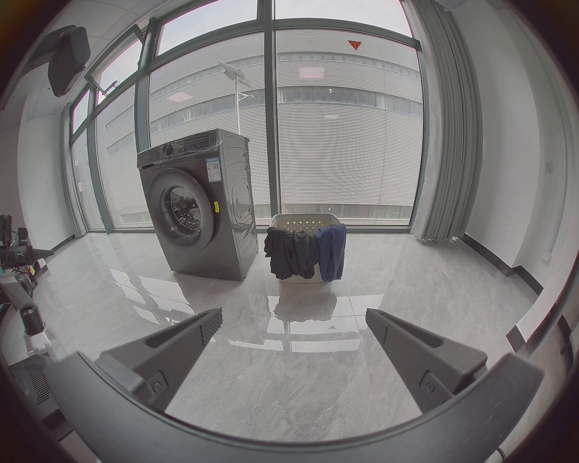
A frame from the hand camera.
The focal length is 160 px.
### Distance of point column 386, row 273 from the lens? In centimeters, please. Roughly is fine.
roughly 93 centimeters

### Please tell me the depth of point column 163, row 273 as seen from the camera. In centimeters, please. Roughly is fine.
roughly 95 centimeters

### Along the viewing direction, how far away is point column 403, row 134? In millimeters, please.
roughly 1130 millimeters

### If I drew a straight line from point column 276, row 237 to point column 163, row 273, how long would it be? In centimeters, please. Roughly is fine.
roughly 95 centimeters

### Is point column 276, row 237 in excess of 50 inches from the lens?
no

